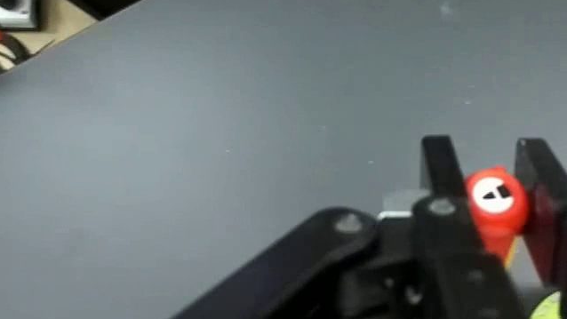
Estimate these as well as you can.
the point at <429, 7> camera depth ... 48.0 centimetres
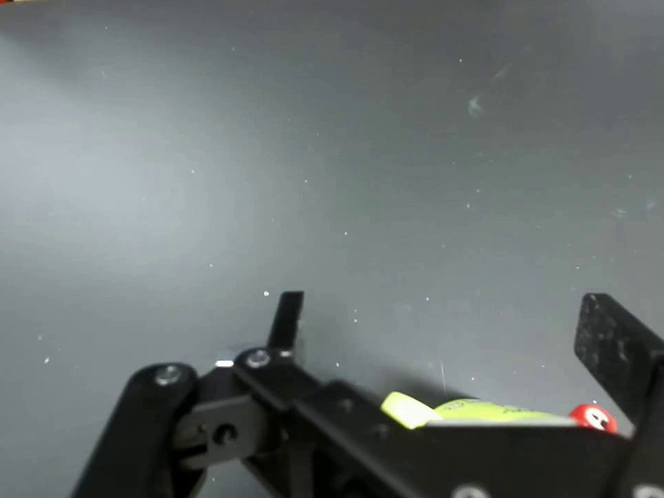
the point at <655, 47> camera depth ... 39.0 centimetres
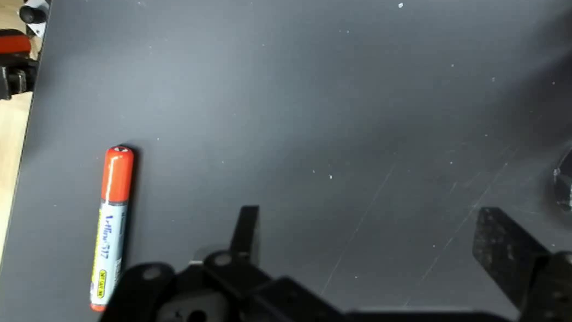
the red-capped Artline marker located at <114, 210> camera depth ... 29.1 centimetres
